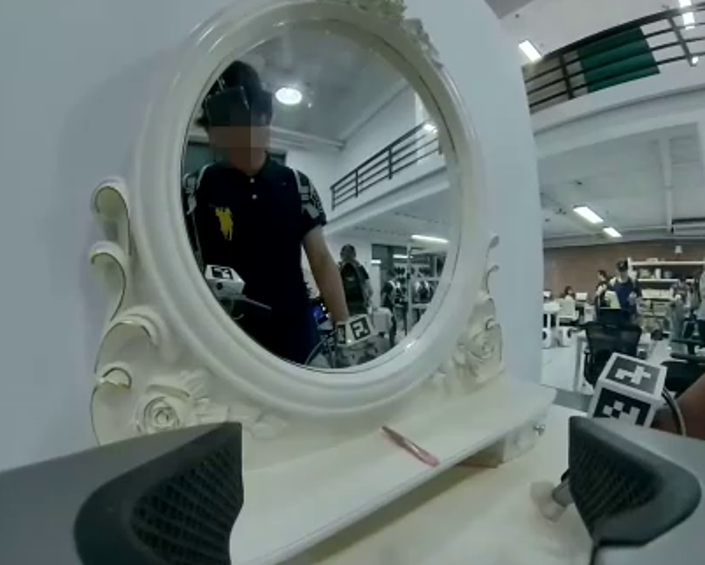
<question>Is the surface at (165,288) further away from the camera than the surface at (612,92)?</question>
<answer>No.</answer>
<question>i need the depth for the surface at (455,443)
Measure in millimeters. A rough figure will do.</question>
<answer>About 319mm.</answer>
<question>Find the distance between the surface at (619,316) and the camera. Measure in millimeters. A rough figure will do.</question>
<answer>About 1662mm.</answer>
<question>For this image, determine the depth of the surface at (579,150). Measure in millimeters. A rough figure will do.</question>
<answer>About 1875mm.</answer>
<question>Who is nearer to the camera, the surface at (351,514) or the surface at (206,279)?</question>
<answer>The surface at (351,514).</answer>
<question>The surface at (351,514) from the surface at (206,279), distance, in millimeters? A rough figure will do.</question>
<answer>About 293mm.</answer>
